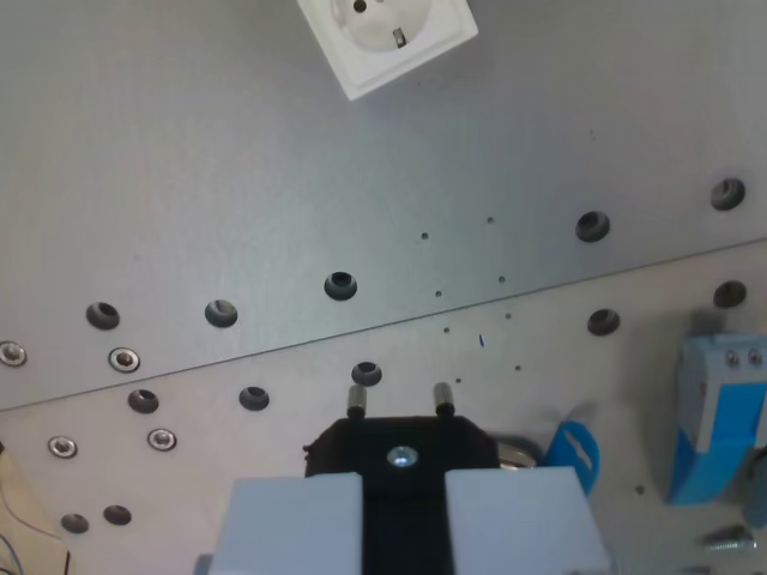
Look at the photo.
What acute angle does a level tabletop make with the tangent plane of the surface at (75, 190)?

approx. 0 degrees

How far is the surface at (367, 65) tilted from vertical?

approx. 88 degrees

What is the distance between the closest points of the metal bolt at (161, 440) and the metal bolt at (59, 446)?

approx. 1.7 inches

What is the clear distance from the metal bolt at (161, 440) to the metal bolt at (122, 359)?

approx. 1.8 inches

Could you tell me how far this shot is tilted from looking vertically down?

approx. 27 degrees

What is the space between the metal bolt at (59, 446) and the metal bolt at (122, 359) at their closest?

approx. 2.5 inches

